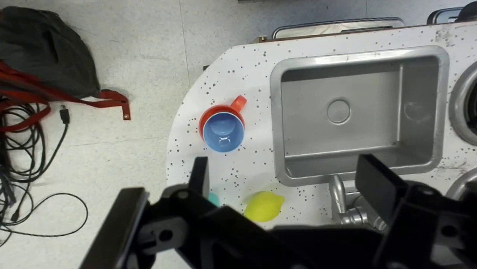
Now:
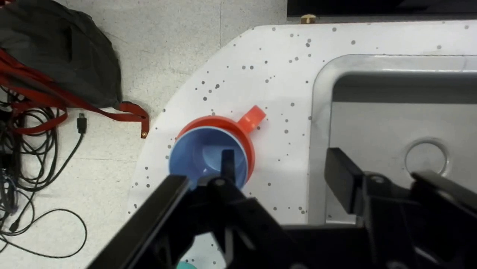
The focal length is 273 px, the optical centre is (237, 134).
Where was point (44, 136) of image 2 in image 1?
[28, 131]
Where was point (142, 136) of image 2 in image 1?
[124, 118]
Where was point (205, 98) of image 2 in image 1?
[207, 93]
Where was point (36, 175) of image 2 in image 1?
[28, 168]
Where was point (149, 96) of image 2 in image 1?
[125, 82]
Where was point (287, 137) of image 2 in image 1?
[258, 109]
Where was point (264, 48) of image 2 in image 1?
[239, 59]
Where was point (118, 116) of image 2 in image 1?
[99, 104]
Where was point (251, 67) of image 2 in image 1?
[233, 71]
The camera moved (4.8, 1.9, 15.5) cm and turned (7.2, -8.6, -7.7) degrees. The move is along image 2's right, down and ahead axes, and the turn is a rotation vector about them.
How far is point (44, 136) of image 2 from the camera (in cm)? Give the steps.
Match in image 1: (28, 131)
Lens distortion: small
Corrected for the turn = (28, 131) rotated by (-7.2, 8.6, 7.7) degrees = (86, 141)
Disparity in x = 86 - 44 = 42 px
Pixels from centre = 86 - 237 = -151 px
Depth = (focal length × move right - pixels from centre × move ahead) / disparity = (273 × 4.8 - (-151) × 15.5) / 42 = (1310.4 - (-2340.5)) / 42 = 3650.9 / 42 = 86.9 cm
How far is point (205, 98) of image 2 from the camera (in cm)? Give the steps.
Match in image 1: (207, 93)
Lens distortion: small
Corrected for the turn = (207, 93) rotated by (-7.2, 8.6, 7.7) degrees = (252, 127)
Disparity in x = 252 - 205 = 47 px
Pixels from centre = 252 - 237 = 15 px
Depth = (focal length × move right - pixels from centre × move ahead) / disparity = (273 × 4.8 - 15 × 15.5) / 47 = (1310.4 - 232.5) / 47 = 1077.9 / 47 = 22.9 cm
